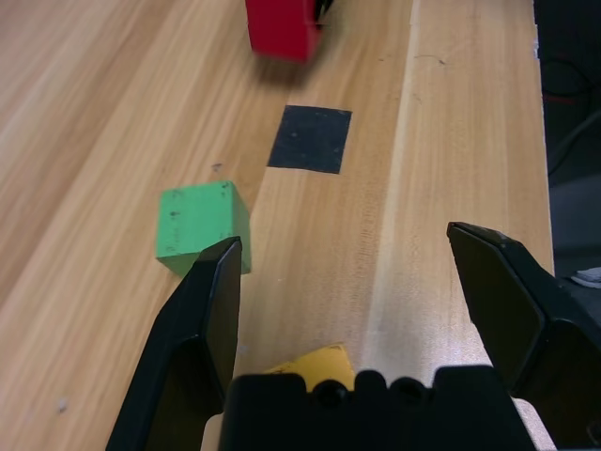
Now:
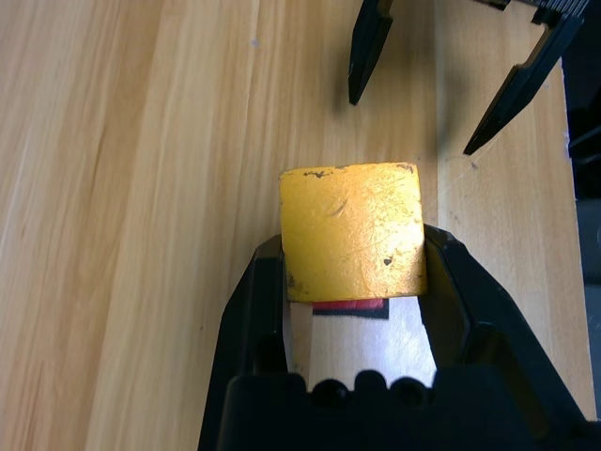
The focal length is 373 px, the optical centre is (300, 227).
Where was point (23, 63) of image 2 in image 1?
out of view
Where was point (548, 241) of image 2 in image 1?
[512, 120]
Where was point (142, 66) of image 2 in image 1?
out of view
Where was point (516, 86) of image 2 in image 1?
out of view
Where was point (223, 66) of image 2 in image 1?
out of view
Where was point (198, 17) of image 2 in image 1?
out of view
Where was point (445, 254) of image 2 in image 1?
on the gripper
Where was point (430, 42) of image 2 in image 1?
out of view
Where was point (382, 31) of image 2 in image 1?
out of view
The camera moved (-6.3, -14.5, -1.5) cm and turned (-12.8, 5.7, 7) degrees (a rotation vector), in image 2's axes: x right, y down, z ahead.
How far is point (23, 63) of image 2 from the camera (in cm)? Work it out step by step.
Match in image 1: out of view, so can't triangulate
Depth ≈ 28.9 cm
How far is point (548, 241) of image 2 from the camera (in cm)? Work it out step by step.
Match in image 1: (512, 120)
Lens distortion: small
Corrected for the turn = (512, 120) rotated by (12.8, -5.7, -7) degrees = (464, 5)
Disparity in y = 5 − 241 = -236 px
Pixels from centre = 5 − 227 = -222 px
Depth = (focal length × move down − pixels from centre × move ahead) / disparity = (373 × (-14.5) − (-222) × (-1.5)) / (-236) = (-5408.5 − 333) / (-236) = -5741.5 / (-236) = 24.3 cm
